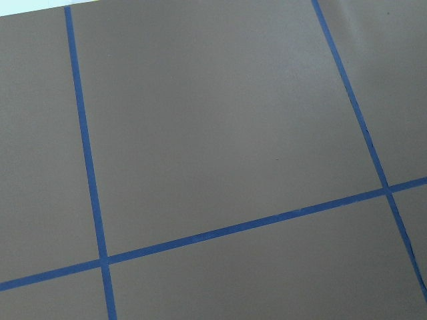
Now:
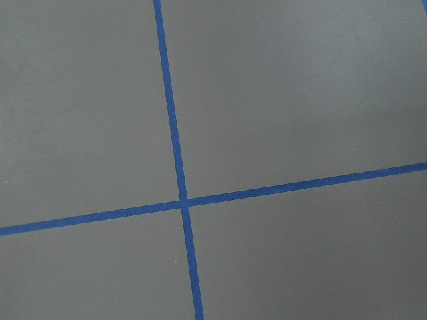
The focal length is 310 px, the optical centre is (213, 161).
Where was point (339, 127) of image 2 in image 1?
[254, 172]
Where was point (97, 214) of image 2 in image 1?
[14, 280]
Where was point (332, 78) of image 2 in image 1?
[246, 124]
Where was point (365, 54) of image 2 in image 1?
[276, 98]
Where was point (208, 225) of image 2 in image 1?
[129, 281]
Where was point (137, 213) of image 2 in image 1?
[56, 275]
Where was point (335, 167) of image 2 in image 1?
[252, 211]
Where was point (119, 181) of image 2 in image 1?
[36, 244]
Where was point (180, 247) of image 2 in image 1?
[101, 307]
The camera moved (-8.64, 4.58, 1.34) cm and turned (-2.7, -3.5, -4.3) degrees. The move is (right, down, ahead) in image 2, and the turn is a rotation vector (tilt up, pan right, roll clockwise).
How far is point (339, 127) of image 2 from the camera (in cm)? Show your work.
Match in image 1: (254, 172)
Lens distortion: small
Without the rotation = (254, 172) rotated by (2.7, 3.5, 4.3) degrees = (273, 161)
Shift in x = 273 - 339 = -66 px
Pixels from centre = 273 - 213 = 60 px
Depth = (focal length · move right - pixels from centre · move ahead) / shift = (310 · (-8.64) - 60 · 1.34) / (-66) = (-2678.4 - 80.4) / (-66) = -2758.8 / (-66) = 41.8 cm
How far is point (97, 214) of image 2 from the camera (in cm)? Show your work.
Match in image 1: (14, 280)
Lens distortion: small
Without the rotation = (14, 280) rotated by (2.7, 3.5, 4.3) degrees = (35, 246)
Shift in x = 35 - 97 = -62 px
Pixels from centre = 35 - 213 = -178 px
Depth = (focal length · move right - pixels from centre · move ahead) / shift = (310 · (-8.64) - (-178) · 1.34) / (-62) = (-2678.4 - (-238.52)) / (-62) = -2439.88 / (-62) = 39.4 cm
